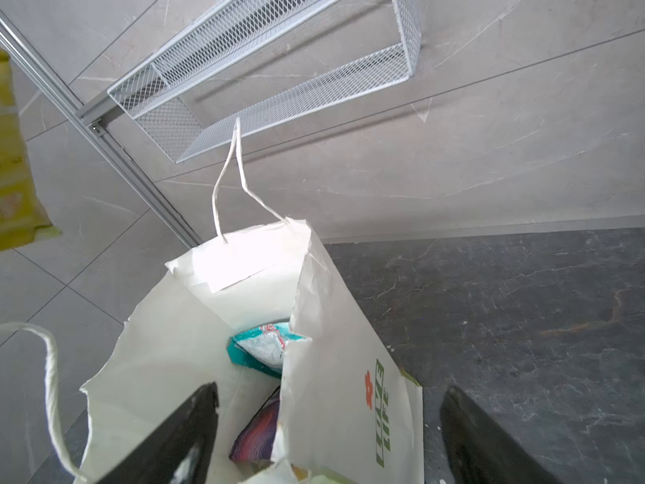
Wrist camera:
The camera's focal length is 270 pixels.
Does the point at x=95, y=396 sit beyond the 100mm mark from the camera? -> Yes
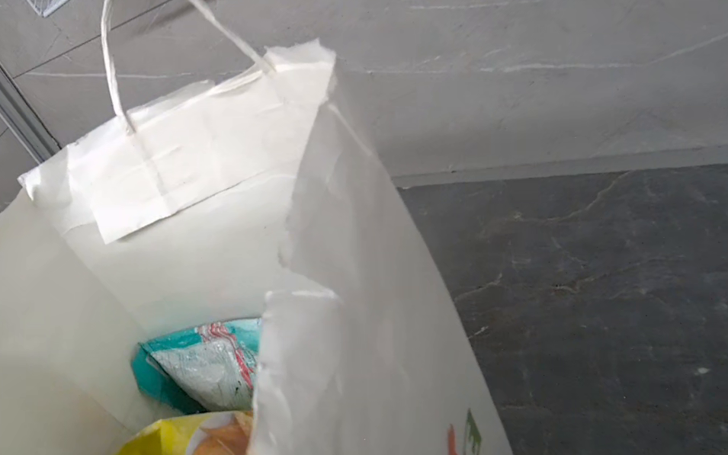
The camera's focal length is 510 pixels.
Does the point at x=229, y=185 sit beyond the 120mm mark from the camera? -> Yes
